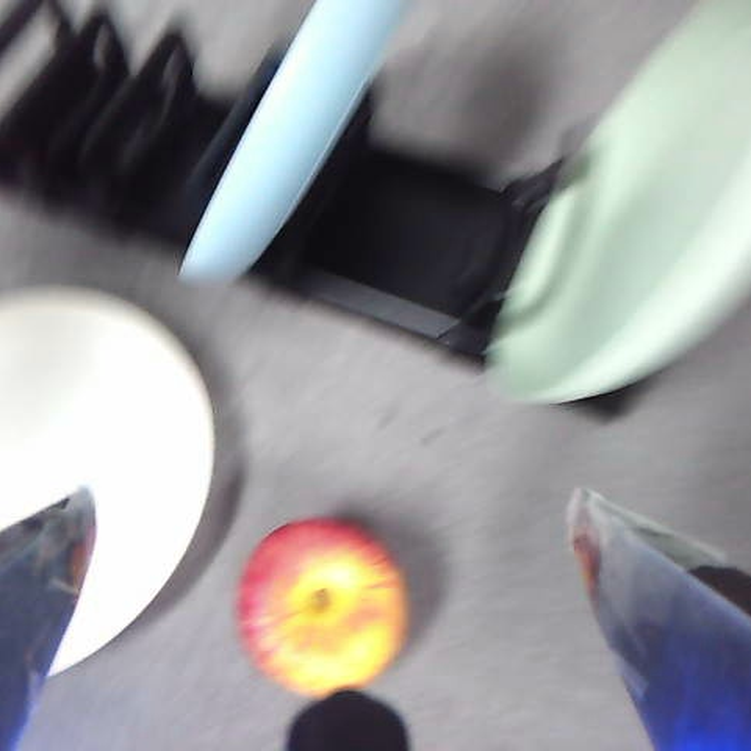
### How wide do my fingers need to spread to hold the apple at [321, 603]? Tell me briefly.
About 6.7 cm.

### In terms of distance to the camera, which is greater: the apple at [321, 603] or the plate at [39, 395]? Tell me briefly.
It would be the plate.

